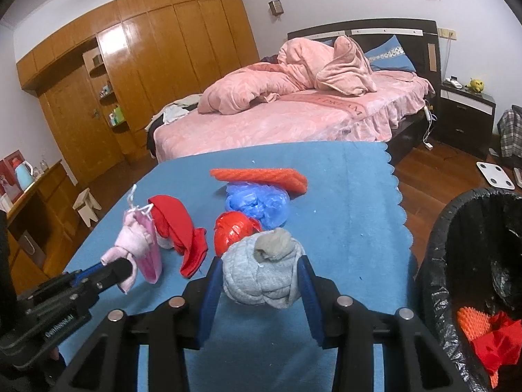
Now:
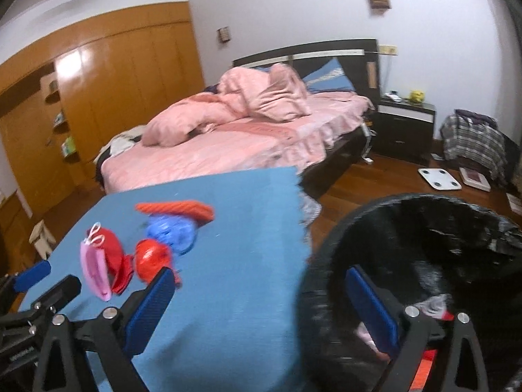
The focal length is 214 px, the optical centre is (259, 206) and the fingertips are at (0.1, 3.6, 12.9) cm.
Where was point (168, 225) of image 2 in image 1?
[257, 195]
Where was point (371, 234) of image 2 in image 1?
[467, 226]
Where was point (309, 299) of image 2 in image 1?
[435, 294]
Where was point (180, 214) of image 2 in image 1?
[271, 183]
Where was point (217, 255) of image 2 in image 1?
[318, 235]
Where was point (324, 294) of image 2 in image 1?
[446, 289]
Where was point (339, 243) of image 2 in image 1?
[448, 234]
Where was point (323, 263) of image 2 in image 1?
[440, 254]
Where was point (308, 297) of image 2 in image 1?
[434, 292]
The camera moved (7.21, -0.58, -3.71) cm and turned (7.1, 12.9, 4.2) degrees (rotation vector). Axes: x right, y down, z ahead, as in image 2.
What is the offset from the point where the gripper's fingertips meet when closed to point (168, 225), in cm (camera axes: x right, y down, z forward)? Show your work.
Same point in image 1: (257, 195)
Lens distortion: too large to triangulate
Depth by eye ≈ 29.0 cm
Right of the camera ≈ -13.3 cm
Down from the camera ≈ 2.6 cm
Offset = (right, down, depth) − fingertips = (-13.3, 2.6, 29.0) − (0.1, 3.6, 12.9) = (-13.4, -1.0, 16.1) cm
Between the fingers? no
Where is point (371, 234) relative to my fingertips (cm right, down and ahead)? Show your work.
Same point in image 1: (467, 226)
Lens distortion: too large to triangulate
Depth by eye ≈ 26.1 cm
Right of the camera ≈ 15.2 cm
Down from the camera ≈ 3.7 cm
Offset = (right, down, depth) − fingertips = (15.2, 3.7, 26.1) − (0.1, 3.6, 12.9) = (15.1, 0.1, 13.2) cm
Between the fingers? no
